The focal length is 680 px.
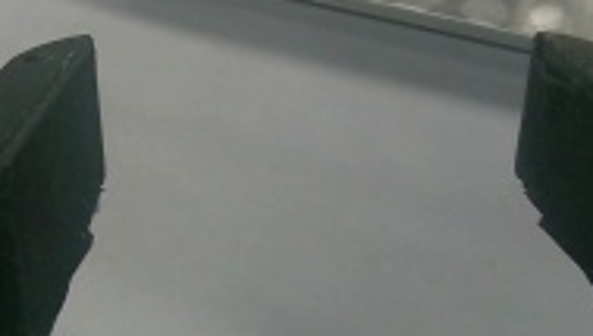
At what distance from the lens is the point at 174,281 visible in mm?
175

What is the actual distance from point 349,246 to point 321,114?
4.1cm

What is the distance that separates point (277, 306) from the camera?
6.74 inches

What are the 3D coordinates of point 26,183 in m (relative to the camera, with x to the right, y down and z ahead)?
(-0.029, 0.002, 0.073)

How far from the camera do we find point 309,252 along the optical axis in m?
0.18

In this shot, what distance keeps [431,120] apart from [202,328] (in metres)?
0.08

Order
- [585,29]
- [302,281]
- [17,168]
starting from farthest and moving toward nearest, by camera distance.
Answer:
[585,29] > [302,281] > [17,168]

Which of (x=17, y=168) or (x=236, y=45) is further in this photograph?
(x=236, y=45)

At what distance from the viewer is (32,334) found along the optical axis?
0.248ft

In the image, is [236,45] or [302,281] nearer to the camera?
[302,281]

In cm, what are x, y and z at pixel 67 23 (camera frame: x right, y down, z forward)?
(-7.6, -4.8, 21.9)

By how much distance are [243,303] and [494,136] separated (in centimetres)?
8.3

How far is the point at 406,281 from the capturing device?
173 millimetres

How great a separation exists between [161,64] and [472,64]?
0.10 m

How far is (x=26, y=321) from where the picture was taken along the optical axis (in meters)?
0.07

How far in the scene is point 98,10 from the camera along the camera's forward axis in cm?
22.1

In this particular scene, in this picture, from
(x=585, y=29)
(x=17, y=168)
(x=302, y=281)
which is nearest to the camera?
(x=17, y=168)

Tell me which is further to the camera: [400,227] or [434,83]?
[434,83]

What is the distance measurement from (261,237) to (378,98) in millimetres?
54

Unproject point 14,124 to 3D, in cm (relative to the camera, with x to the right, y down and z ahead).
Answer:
(-3.1, -0.5, 7.4)

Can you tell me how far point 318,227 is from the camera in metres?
0.18

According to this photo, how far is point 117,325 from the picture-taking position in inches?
6.68
